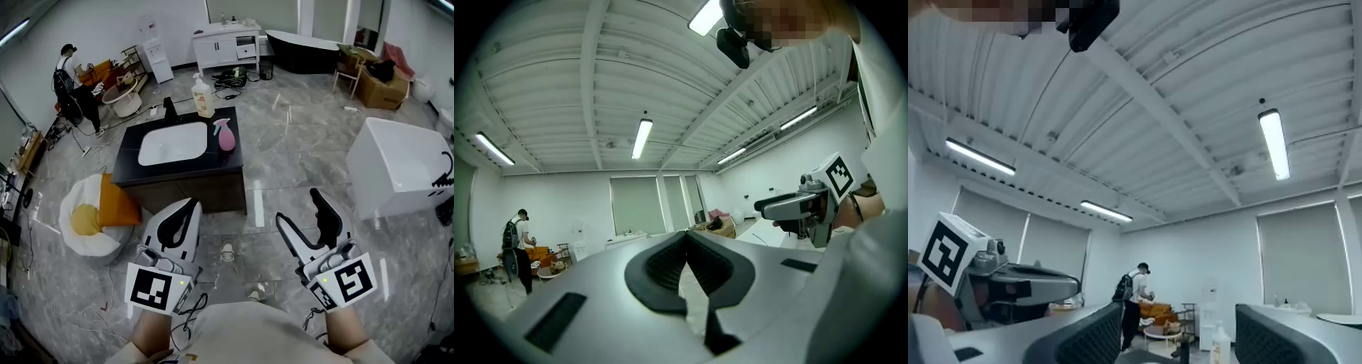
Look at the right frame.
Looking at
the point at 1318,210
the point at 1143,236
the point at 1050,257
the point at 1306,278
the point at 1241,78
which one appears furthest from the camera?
the point at 1143,236

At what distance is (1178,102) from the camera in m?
1.657

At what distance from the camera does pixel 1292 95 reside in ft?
3.845

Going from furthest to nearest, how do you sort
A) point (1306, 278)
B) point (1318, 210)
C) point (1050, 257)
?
point (1050, 257) > point (1318, 210) > point (1306, 278)

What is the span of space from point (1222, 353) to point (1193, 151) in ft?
6.060

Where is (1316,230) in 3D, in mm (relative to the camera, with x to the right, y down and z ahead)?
(3013, 684, 1803)

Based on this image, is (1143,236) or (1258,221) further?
(1143,236)

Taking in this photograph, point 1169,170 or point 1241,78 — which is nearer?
point 1241,78

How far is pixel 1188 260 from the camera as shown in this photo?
332.4 centimetres

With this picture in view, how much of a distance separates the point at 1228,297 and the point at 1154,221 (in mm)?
2579

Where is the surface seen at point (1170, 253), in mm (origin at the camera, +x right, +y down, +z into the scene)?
(785, 1663, 3740)

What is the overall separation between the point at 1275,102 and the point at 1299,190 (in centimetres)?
187.9

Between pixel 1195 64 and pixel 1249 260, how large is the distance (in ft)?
10.150

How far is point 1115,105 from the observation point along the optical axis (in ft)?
5.883

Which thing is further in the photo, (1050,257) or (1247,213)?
(1050,257)

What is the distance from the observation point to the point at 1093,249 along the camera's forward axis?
457.3 cm

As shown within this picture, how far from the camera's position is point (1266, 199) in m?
2.509

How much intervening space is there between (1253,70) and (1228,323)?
368.9 cm

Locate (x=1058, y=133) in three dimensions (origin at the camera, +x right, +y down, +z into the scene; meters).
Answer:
(-0.983, -0.631, 2.255)

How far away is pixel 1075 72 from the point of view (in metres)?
1.549

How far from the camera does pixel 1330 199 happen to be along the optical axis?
1801 mm

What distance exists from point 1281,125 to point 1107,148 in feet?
6.599

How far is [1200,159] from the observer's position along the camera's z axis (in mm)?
1997
